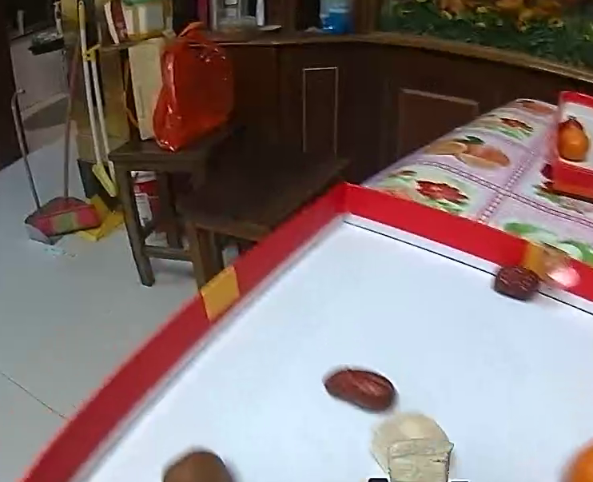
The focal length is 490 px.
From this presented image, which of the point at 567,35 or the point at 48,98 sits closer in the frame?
the point at 567,35

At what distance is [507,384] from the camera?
211mm

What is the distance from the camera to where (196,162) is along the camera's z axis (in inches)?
52.47

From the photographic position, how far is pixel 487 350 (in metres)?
0.231

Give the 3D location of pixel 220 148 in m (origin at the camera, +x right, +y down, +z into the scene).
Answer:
(-0.224, -0.270, 1.398)

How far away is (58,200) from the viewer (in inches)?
83.81

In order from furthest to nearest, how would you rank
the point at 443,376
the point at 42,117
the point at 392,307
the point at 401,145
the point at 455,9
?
the point at 42,117
the point at 401,145
the point at 455,9
the point at 392,307
the point at 443,376

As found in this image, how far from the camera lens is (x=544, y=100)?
1154mm

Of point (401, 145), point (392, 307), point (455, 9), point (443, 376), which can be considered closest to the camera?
point (443, 376)

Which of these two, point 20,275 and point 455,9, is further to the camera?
point 20,275

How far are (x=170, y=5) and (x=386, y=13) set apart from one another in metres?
0.762

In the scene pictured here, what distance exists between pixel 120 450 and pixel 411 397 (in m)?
0.133

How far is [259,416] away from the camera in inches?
8.02

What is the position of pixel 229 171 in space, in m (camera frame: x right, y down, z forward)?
(-0.184, -0.191, 1.327)

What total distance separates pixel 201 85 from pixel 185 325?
124.5 cm

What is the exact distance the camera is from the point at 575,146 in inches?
17.81

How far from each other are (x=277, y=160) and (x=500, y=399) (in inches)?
48.18

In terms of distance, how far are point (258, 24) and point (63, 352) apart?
1.193 metres

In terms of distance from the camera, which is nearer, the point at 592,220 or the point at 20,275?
the point at 592,220

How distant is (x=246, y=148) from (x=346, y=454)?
136.4 centimetres

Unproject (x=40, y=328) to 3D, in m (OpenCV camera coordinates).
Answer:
(-0.898, 0.236, 1.529)

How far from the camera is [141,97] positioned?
137.5 centimetres

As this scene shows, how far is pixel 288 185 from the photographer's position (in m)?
1.195
